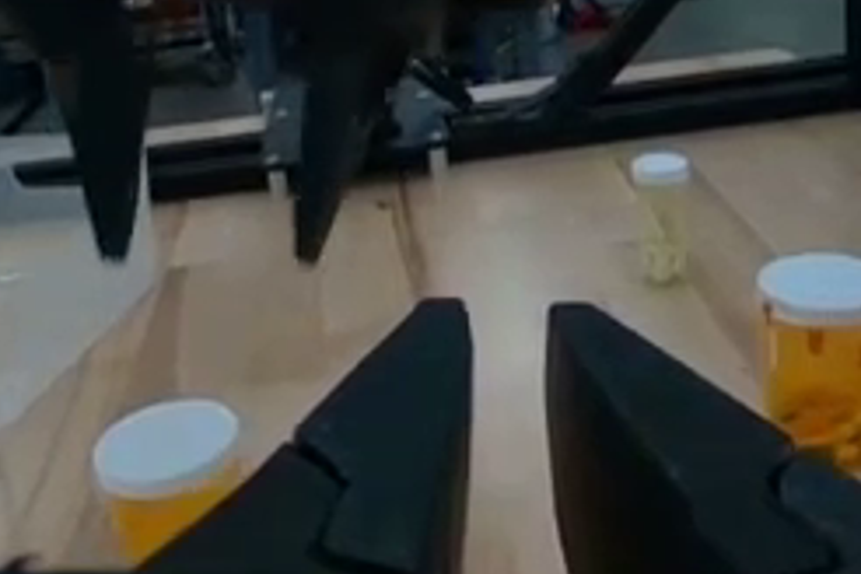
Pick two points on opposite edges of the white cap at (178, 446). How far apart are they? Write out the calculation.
Real size ≈ 4.2 cm
Edges: (97, 463), (234, 436)
Apparent size = √((234 − 97)² + (463 − 436)²) = 140 px
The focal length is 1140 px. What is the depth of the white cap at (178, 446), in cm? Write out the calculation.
Depth = focal length × real size / apparent size = 1140 × 4.2 / 140 = 34.2 cm
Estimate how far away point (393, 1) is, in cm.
28.9
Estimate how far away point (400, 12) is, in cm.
29.2
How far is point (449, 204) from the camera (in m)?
0.700
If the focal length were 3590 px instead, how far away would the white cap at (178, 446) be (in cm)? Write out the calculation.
Depth = focal length × real size / apparent size = 3590 × 4.2 / 140 = 107.7 cm
